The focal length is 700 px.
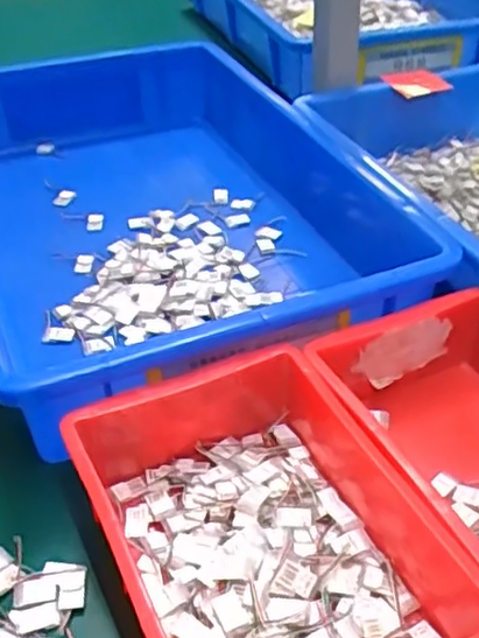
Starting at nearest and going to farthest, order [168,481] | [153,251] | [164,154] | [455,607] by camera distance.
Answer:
[455,607] → [168,481] → [153,251] → [164,154]

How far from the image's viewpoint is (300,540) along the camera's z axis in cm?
33.6

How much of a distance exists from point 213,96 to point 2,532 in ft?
1.45

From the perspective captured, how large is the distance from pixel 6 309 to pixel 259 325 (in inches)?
7.35

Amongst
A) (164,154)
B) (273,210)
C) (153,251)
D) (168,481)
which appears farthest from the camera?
(164,154)

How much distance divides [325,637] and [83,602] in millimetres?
116

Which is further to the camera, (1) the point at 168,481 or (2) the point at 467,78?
(2) the point at 467,78

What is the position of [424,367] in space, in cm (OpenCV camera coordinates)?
(11.5, 3.0, 43.1)

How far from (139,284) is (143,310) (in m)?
0.02

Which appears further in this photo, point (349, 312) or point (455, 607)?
point (349, 312)

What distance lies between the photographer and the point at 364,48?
663 mm

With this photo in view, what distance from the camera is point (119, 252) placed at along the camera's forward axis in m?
0.52

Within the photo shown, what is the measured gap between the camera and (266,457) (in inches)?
14.97

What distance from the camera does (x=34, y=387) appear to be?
33.9 centimetres

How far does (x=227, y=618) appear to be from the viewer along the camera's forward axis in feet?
1.00

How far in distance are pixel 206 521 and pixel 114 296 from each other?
7.31 inches

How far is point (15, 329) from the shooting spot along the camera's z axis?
463mm

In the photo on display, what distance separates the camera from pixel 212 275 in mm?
506

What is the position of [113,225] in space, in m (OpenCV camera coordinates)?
(-0.096, -0.071, 0.559)

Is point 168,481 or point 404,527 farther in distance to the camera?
point 168,481

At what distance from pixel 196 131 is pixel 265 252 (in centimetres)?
19.3

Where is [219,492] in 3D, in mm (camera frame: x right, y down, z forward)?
(-10, 91, 365)

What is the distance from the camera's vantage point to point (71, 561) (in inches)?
13.45
